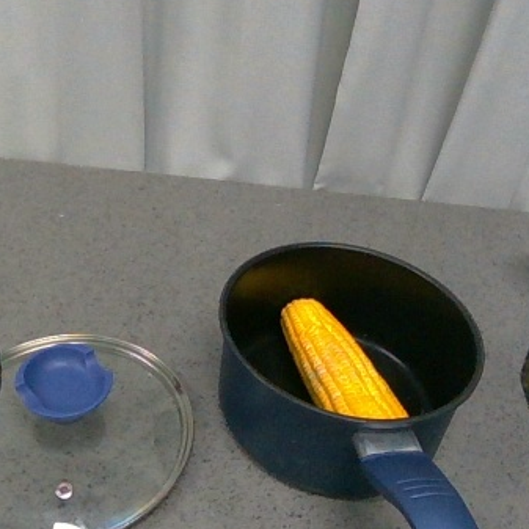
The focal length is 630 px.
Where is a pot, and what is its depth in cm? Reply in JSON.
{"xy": [421, 336], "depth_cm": 45.5}
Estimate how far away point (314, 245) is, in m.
0.47
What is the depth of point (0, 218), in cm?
64.2
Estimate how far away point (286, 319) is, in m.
0.47
